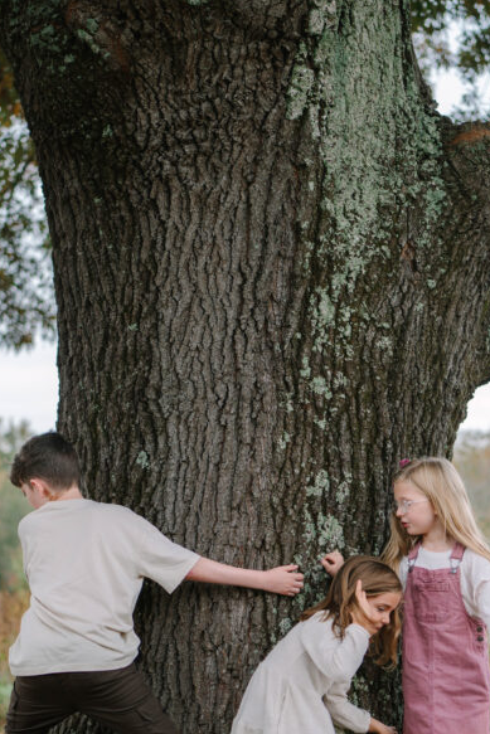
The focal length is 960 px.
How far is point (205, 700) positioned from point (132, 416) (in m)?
0.99

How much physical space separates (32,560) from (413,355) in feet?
5.00

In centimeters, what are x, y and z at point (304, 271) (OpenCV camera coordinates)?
(20, -32, 328)

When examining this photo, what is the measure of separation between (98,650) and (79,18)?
205cm

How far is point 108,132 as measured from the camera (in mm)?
3411

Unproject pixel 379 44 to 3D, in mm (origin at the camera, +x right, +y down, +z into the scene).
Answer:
(486, -1156, 3642)

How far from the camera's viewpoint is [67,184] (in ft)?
11.7

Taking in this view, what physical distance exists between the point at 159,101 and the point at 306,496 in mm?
1420

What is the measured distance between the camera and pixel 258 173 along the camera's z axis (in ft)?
10.9

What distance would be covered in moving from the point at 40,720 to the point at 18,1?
253 centimetres

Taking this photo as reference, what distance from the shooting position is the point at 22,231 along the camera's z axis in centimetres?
949

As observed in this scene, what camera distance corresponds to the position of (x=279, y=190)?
131 inches

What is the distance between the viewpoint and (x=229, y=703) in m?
3.00

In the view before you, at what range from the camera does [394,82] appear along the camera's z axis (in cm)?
366

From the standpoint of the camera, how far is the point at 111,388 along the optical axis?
3380 mm

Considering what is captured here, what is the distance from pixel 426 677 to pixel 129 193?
1.96 meters

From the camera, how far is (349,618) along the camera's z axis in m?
2.94

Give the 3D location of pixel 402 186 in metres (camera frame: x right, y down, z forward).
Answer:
(0.56, -0.64, 3.54)
